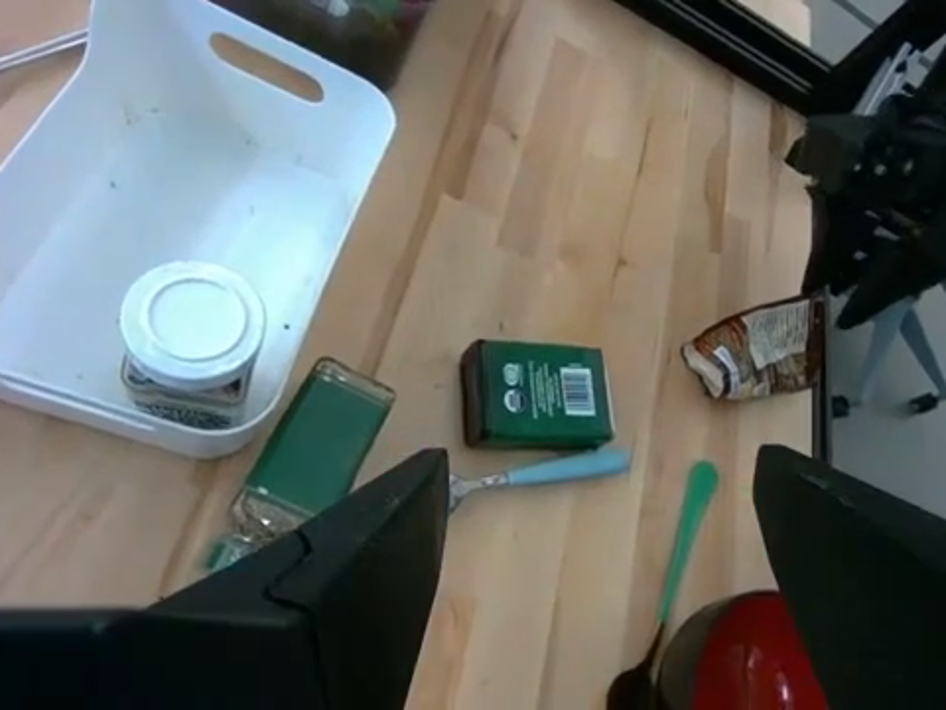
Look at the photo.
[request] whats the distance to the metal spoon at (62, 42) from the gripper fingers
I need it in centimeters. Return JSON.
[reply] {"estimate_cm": 40.5}
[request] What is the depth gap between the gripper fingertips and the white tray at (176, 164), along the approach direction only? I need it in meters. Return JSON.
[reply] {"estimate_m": 0.262}
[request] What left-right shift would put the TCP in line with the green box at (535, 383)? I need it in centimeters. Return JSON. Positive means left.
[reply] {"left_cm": 1.8}
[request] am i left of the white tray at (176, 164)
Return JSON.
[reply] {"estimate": false}
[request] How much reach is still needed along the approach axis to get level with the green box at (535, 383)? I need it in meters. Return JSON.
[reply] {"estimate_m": 0.240}
